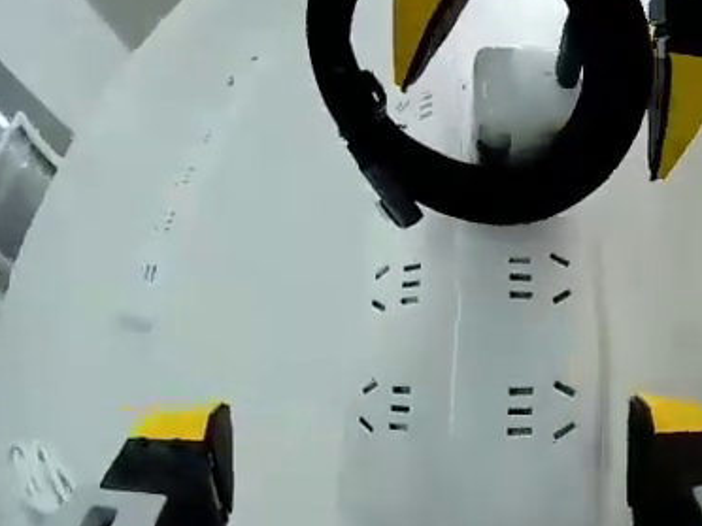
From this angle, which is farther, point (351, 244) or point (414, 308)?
point (351, 244)

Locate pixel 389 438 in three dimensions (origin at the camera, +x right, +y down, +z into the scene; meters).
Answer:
(0.011, 0.060, 0.126)

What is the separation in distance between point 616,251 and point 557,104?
0.070m

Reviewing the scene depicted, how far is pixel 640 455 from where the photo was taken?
70 millimetres

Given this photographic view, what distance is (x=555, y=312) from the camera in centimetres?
11.9

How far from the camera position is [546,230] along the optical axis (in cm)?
13.1

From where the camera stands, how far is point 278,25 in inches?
14.99

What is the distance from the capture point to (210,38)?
0.478 m

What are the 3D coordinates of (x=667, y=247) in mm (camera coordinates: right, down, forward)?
(127, -3, 126)

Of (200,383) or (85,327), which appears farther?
(85,327)

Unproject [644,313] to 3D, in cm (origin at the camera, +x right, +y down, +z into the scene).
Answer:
(11.0, 2.3, 12.2)

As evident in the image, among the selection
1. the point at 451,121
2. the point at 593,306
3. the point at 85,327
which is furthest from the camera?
the point at 85,327

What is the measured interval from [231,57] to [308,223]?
11.64 inches

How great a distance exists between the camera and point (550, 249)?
0.419 ft

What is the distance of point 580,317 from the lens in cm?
11.8

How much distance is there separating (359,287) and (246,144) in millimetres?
167

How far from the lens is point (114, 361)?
0.265 m

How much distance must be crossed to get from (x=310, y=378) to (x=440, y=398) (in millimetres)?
77

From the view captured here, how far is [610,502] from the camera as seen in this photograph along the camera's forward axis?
101 mm

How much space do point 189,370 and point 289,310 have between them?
0.080 m

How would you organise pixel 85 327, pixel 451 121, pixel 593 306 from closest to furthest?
pixel 593 306
pixel 451 121
pixel 85 327

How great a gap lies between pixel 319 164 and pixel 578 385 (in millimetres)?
188

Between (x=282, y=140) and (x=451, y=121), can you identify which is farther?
(x=282, y=140)
